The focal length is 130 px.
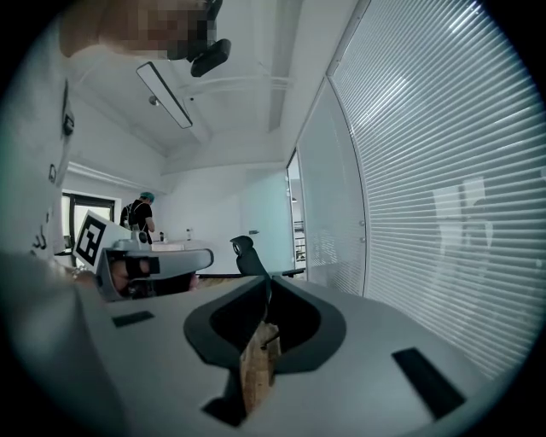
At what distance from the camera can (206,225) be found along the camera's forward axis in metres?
2.66

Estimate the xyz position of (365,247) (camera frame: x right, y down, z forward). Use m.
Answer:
(0.560, 0.202, 0.666)

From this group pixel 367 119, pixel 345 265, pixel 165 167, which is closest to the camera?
pixel 367 119

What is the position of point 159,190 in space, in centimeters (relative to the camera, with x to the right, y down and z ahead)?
(-265.5, -56.1, 238.8)

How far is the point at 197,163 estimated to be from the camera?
275.0 centimetres

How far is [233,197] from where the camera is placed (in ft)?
9.00

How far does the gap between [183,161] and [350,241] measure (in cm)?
374.8

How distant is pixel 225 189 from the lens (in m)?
2.74

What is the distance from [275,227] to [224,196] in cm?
132.6

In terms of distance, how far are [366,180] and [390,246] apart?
1.269 ft

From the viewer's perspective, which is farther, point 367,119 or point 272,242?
point 272,242

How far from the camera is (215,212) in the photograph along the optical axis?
8.846 feet

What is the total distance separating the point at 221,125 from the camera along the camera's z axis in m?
2.56

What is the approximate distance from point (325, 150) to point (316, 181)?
0.35 meters

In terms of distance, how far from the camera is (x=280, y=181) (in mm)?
2829

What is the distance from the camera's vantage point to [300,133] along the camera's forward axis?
1.62 meters

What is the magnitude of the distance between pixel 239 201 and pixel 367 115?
2584 mm

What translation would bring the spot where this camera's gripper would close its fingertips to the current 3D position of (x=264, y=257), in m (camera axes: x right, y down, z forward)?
(-0.178, 0.872, 2.582)

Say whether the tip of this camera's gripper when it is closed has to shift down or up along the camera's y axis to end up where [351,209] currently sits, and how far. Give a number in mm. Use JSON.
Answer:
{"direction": "up", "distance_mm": 89}

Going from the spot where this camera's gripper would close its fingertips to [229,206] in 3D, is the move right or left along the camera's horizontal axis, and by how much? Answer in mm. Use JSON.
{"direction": "left", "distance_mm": 951}

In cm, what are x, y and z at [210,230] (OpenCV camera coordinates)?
(-140.4, 35.9, 266.2)

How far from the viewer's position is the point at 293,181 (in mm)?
2923

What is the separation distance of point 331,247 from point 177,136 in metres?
3.93

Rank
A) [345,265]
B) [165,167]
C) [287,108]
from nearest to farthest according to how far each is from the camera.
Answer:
1. [345,265]
2. [287,108]
3. [165,167]

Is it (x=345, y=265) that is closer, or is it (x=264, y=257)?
(x=345, y=265)

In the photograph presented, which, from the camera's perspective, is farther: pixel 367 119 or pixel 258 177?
pixel 258 177

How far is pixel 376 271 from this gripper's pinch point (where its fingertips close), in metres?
0.79
